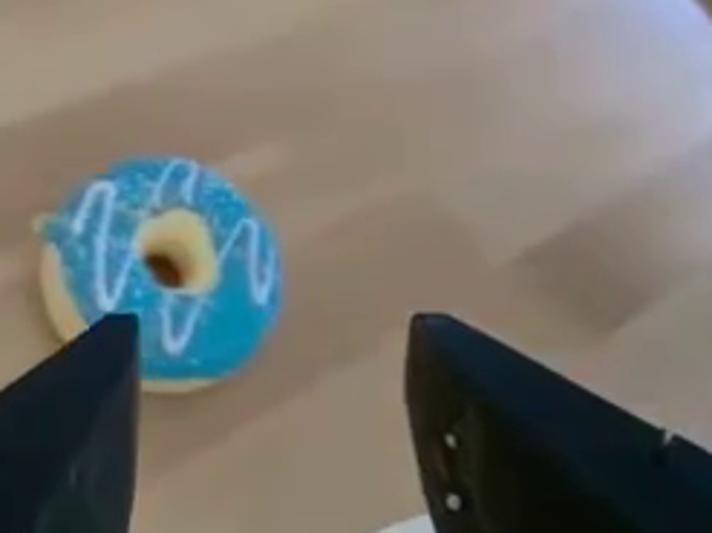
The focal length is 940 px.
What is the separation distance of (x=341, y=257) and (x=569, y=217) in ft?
0.43

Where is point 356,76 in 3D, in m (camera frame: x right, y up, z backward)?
(-0.001, 0.088, -0.437)

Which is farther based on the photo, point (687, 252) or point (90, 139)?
point (687, 252)

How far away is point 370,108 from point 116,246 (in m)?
0.17

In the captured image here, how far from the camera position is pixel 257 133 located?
0.39 meters

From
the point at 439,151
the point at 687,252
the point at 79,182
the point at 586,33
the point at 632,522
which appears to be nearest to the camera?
the point at 632,522

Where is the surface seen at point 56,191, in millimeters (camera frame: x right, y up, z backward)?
(-110, 27, -330)

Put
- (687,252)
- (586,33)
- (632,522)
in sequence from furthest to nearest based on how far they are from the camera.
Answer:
(586,33) > (687,252) > (632,522)

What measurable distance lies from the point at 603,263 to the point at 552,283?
36mm

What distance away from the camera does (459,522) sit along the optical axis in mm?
96

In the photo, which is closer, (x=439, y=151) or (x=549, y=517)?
(x=549, y=517)

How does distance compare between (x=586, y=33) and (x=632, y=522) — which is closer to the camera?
(x=632, y=522)

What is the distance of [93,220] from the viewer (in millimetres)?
300

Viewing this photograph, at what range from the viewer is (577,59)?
1.721ft

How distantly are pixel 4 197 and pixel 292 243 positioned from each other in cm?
11.5

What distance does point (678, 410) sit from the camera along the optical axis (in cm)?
43.4

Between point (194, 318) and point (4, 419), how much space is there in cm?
23.1

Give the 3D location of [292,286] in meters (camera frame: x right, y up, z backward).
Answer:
(-0.026, -0.007, -0.364)

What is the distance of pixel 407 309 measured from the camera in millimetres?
387

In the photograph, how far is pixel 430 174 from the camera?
16.89 inches

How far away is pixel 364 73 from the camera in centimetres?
43.9

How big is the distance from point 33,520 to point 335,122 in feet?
1.19

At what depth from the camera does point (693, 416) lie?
0.44 m
